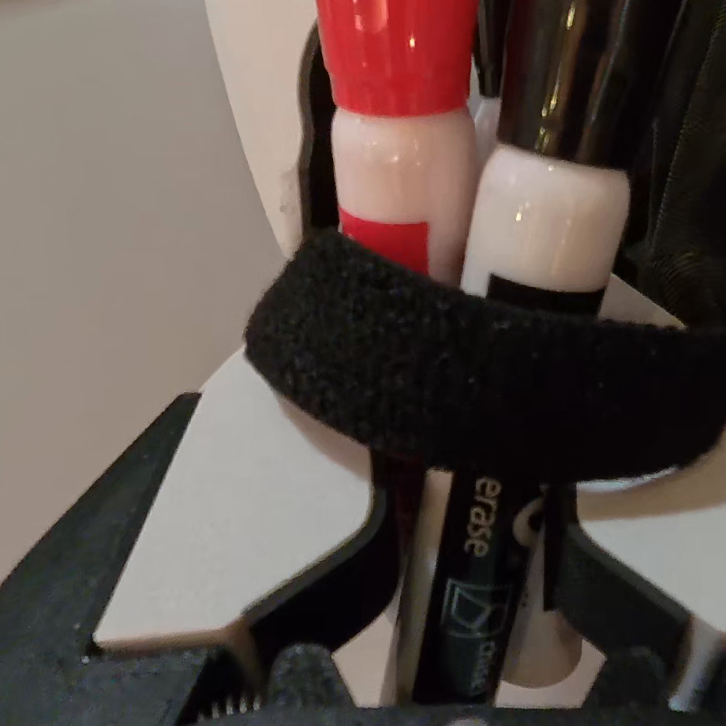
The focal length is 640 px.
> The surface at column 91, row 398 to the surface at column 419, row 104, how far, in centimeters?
23.0cm
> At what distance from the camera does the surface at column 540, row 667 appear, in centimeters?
9.7cm
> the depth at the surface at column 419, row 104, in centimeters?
6.4cm
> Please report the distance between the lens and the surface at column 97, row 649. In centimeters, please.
6.9cm
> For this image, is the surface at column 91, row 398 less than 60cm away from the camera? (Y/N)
Y
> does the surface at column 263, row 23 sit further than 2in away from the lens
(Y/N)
Y
